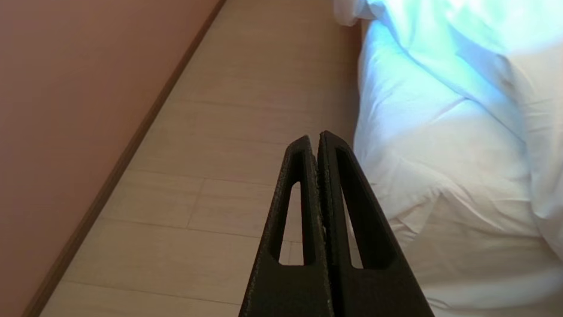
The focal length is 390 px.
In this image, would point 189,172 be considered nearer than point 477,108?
No

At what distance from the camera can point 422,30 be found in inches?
24.70

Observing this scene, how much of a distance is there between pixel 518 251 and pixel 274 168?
820 mm

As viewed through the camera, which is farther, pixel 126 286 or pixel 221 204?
pixel 221 204

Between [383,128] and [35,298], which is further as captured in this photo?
[35,298]

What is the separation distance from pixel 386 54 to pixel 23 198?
774 millimetres

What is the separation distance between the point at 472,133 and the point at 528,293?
230mm

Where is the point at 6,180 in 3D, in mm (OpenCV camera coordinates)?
(-535, 43, 757)

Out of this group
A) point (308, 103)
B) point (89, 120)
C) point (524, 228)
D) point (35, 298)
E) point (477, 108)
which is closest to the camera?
point (524, 228)

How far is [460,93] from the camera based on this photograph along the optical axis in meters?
0.564

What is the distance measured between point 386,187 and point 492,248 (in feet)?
0.515

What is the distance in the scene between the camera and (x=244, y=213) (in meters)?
1.097

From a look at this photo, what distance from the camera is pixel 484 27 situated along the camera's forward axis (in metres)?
0.528

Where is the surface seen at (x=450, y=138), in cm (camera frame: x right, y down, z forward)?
(21.8, -2.6, 50.5)

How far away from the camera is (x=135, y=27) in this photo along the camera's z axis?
1.201 m

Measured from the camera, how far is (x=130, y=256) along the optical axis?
0.985 metres

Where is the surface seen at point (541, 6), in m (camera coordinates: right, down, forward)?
(0.347, -0.202, 0.522)

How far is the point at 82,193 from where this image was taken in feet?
3.320

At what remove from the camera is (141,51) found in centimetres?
125.0

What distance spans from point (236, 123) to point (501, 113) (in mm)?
988

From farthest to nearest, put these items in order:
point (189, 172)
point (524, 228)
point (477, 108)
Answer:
point (189, 172)
point (477, 108)
point (524, 228)

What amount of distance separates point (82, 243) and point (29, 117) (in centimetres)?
36.8

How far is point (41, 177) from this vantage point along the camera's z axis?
85.4 centimetres
